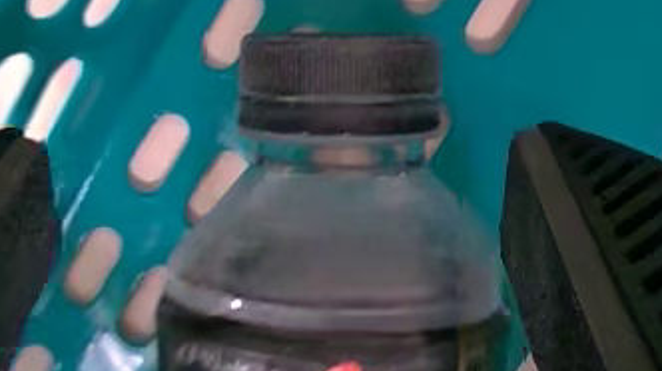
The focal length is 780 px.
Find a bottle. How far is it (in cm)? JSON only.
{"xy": [331, 320], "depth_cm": 12.6}
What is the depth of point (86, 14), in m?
0.156
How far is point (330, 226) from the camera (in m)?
0.135
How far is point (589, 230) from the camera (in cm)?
9.6
